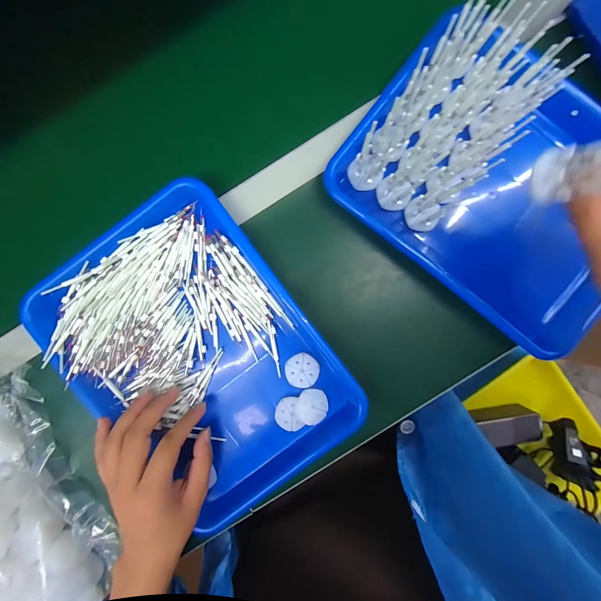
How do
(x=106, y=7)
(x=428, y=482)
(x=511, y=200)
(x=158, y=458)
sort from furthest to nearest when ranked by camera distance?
(x=106, y=7) → (x=511, y=200) → (x=428, y=482) → (x=158, y=458)

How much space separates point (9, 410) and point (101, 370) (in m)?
0.106

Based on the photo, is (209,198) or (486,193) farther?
(486,193)

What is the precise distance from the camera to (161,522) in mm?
245

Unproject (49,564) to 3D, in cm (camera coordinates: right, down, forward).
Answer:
(-26.4, 27.7, 27.8)

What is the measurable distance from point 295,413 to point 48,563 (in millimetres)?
299

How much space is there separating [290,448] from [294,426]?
0.031 m

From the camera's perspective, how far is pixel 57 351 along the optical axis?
0.275 meters

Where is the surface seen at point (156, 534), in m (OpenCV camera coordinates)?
(-0.133, 0.215, 0.244)

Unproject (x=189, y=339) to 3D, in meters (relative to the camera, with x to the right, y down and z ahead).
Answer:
(-0.125, 0.044, 0.299)

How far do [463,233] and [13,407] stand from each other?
0.604 m

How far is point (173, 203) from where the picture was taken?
29.6cm

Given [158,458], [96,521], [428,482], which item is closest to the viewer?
[158,458]

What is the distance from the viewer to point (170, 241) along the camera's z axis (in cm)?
29.4

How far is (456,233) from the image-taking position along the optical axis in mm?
400

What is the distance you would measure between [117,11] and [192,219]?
1.339ft

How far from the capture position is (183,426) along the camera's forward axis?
0.871 feet

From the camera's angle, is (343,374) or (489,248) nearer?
(343,374)

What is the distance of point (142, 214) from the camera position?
0.282m

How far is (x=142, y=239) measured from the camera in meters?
0.290

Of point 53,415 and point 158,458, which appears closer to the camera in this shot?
point 158,458

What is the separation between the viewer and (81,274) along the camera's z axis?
282 millimetres

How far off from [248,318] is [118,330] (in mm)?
138
